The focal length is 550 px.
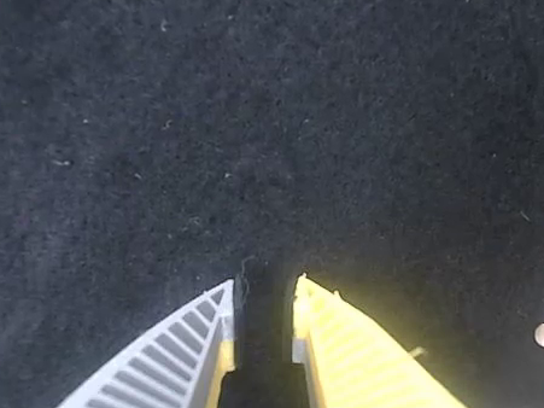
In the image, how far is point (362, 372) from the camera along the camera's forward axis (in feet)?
0.298

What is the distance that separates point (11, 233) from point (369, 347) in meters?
0.085

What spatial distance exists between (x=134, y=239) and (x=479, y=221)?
0.085m

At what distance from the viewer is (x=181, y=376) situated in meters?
0.099

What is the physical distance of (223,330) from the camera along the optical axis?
0.122m

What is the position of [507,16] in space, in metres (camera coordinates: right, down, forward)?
(0.058, -0.046, 0.135)

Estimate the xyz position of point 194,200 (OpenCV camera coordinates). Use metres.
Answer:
(-0.018, -0.001, 0.131)

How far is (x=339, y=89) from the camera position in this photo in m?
0.133

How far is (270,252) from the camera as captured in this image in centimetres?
13.3

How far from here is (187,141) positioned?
0.130 metres

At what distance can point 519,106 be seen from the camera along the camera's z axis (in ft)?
0.448

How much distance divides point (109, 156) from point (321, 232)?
5.3 cm

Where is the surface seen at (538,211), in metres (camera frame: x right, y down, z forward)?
(0.068, 0.002, 0.138)

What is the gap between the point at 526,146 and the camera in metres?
0.137

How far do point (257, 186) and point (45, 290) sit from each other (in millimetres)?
55

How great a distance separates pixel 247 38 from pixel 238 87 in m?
0.012

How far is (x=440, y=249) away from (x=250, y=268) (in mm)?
48

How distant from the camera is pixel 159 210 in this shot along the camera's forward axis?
131mm
